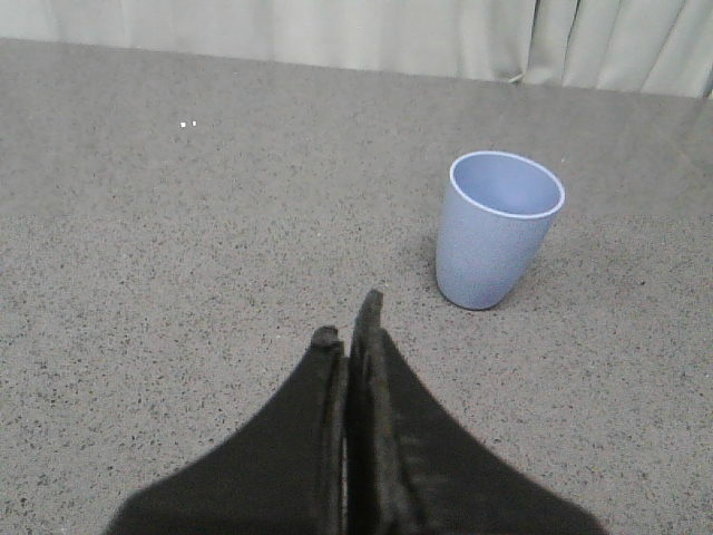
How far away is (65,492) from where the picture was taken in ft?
0.970

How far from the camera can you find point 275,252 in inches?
17.81

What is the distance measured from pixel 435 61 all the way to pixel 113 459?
619mm

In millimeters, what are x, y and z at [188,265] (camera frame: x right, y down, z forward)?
(-132, 18, 430)

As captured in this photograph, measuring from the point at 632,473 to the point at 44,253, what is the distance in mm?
440

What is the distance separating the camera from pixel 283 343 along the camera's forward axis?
0.383 metres

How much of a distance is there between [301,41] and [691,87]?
1.838ft

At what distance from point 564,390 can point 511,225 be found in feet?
0.406

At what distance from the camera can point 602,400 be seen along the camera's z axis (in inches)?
14.76

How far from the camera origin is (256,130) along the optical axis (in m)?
0.595

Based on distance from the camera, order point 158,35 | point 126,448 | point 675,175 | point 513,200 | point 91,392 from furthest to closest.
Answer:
point 158,35
point 675,175
point 513,200
point 91,392
point 126,448

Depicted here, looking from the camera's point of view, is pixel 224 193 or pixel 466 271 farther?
pixel 224 193

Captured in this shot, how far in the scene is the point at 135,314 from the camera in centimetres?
38.9

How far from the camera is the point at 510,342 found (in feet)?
1.330

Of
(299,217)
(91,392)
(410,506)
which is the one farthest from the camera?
(299,217)

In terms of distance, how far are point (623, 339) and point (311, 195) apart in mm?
290

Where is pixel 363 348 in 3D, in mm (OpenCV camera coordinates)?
(1, 22, 111)

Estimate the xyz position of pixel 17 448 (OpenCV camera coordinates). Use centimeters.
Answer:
(-19.2, 11.6, 31.0)

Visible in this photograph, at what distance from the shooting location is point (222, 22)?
2.278 feet

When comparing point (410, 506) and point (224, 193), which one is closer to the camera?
point (410, 506)

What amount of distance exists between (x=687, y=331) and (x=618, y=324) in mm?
55

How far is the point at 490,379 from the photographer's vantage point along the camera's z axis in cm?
37.9

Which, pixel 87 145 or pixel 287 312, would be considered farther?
pixel 87 145
